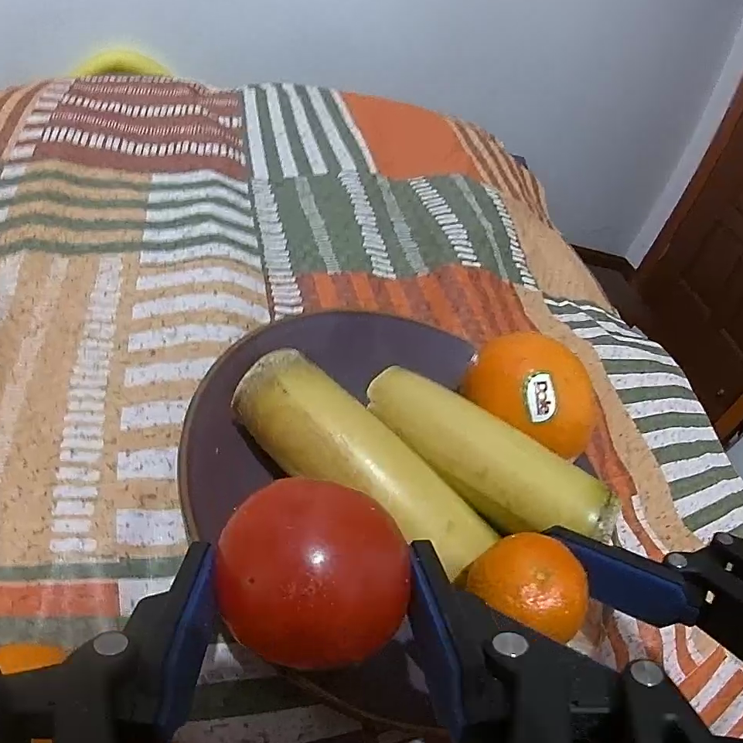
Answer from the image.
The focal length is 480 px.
### Looking from the camera, should the label 'the red tomato near (311, 564) is on the left of the large orange near (526, 379)' be rejected?
(A) yes (B) no
B

### If the red tomato near (311, 564) drifted to the right in the image, would it gain clearance from the large orange near (526, 379)?
(A) yes (B) no
B

### Which side of the image centre has room free of the plate near (221, 466), right or left?
(A) left (B) right
B

